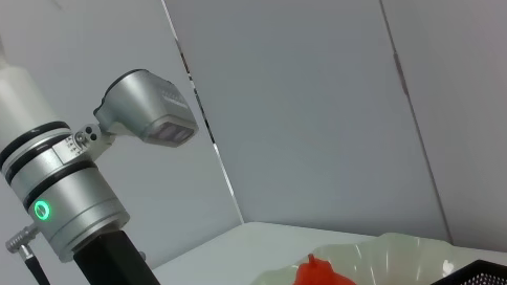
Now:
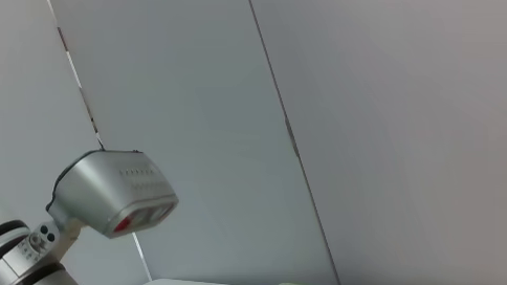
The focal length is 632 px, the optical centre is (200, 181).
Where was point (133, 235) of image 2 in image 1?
[225, 177]
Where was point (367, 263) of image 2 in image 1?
[482, 212]
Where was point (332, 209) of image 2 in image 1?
[445, 152]
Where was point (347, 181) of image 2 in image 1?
[463, 122]
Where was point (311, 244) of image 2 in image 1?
[418, 190]
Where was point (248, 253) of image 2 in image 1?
[347, 198]
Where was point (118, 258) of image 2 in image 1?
[210, 200]
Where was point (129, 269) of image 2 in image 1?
[221, 212]
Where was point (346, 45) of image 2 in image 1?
out of view
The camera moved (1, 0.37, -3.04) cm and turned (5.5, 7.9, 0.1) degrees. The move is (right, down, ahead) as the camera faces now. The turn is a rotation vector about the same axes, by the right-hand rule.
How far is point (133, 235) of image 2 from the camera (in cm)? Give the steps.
In image 1: (225, 177)
Lens distortion: small
Corrected for the turn = (225, 177) rotated by (-5.5, -7.9, -0.1) degrees = (138, 238)
Parallax in x = 138 − 133 = 5 px, too small to triangulate
Depth by eye ≈ 106.4 cm
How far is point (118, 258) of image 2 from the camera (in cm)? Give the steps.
In image 1: (210, 200)
Lens distortion: small
Corrected for the turn = (210, 200) rotated by (-5.5, -7.9, -0.1) degrees = (122, 262)
Parallax in x = 122 − 118 = 4 px, too small to triangulate
Depth by eye ≈ 104.6 cm
